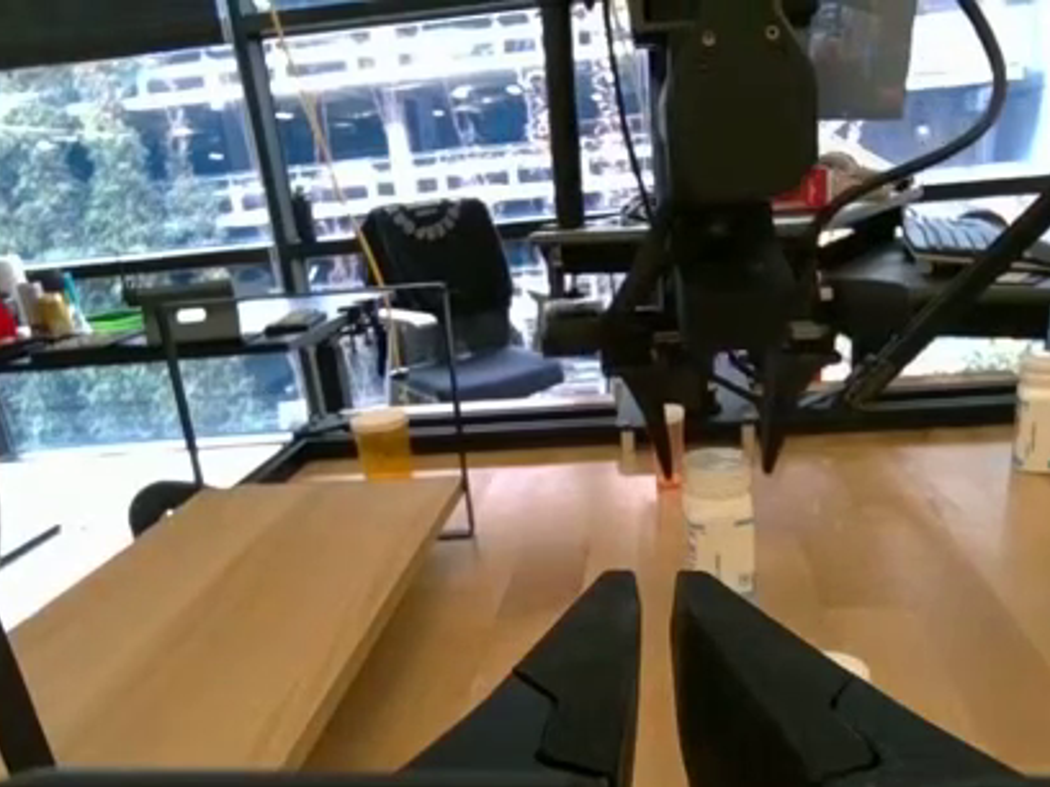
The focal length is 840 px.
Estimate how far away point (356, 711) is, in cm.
41.3
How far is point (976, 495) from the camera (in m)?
0.595
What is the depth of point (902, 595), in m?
0.472
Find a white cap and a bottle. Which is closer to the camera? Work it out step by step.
White cap: at (382, 420), depth ≈ 68.8 cm
Bottle: at (1046, 410), depth ≈ 60.6 cm
Comparison: 60.6 < 68.8
Closer: bottle
